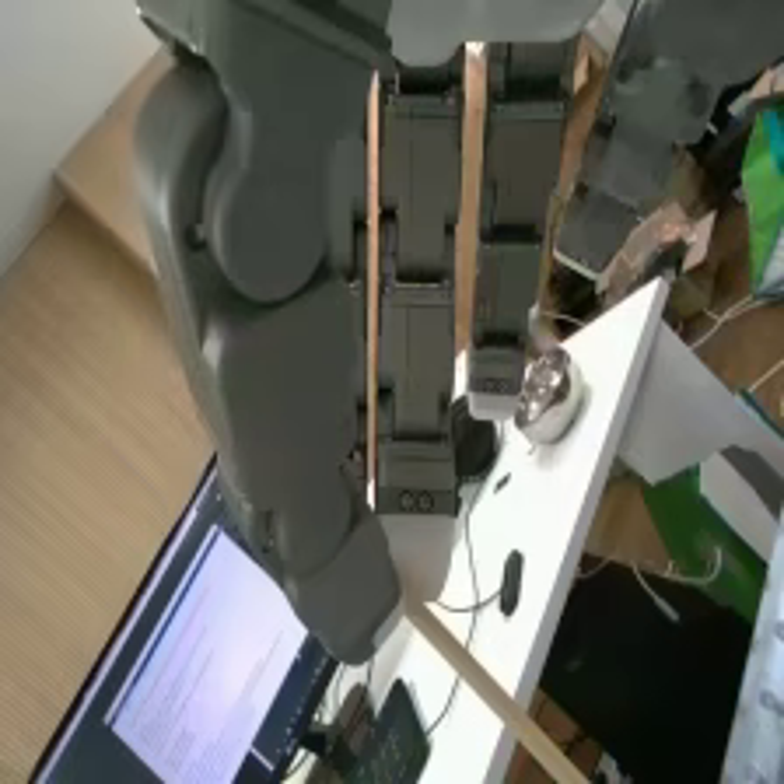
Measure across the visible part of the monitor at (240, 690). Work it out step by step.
Physical span ≈ 32.2 cm
Edges: (123, 623), (305, 728)
Apparent span = √((305 − 123)² + (728 − 623)²) = 210 px
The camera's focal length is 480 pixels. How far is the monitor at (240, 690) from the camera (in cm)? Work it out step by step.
Distance from the camera = focal length × physical span / apparent span = 480 × 32.2 / 210 = 73.6 cm
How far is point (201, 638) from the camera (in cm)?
77.4
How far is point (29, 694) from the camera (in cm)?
209.8
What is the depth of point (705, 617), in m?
0.64
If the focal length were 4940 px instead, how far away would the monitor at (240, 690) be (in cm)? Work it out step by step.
Distance from the camera = focal length × physical span / apparent span = 4940 × 32.2 / 210 = 757.5 cm
